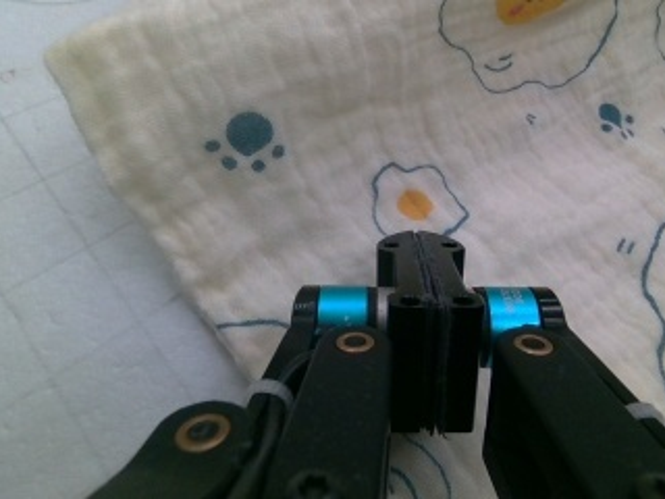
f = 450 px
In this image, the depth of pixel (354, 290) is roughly 8 cm.
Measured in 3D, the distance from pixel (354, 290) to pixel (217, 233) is 4 cm.
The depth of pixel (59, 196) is 12 cm.
